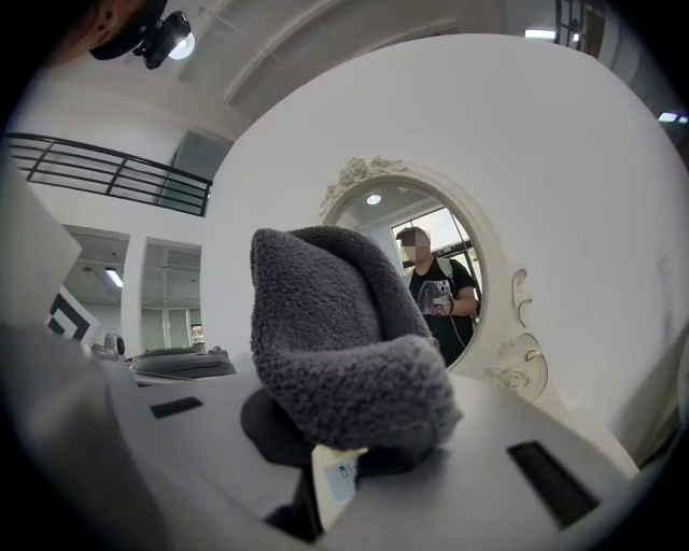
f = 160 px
Question: the depth at point (423, 131)? I need it in centimeters. Round it.
Answer: approx. 34 centimeters

Question: the depth at point (362, 143)? I need it in centimeters. Round it.
Answer: approx. 44 centimeters

Question: the depth at point (287, 245)? I need it in centimeters. Round it.
Answer: approx. 8 centimeters

Question: the depth at point (480, 248)? I need it in centimeters. Round it.
Answer: approx. 28 centimeters

